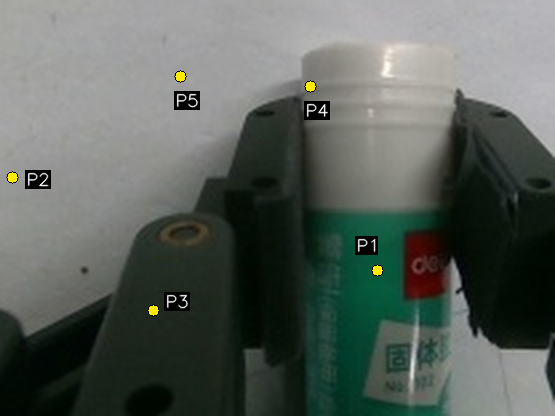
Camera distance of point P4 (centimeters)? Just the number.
9.4
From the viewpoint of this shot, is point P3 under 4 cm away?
no
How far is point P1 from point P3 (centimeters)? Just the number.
3.7
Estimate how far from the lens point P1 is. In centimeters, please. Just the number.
8.8
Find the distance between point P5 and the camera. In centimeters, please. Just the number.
10.4
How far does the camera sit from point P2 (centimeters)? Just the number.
10.1
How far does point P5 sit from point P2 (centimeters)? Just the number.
3.3
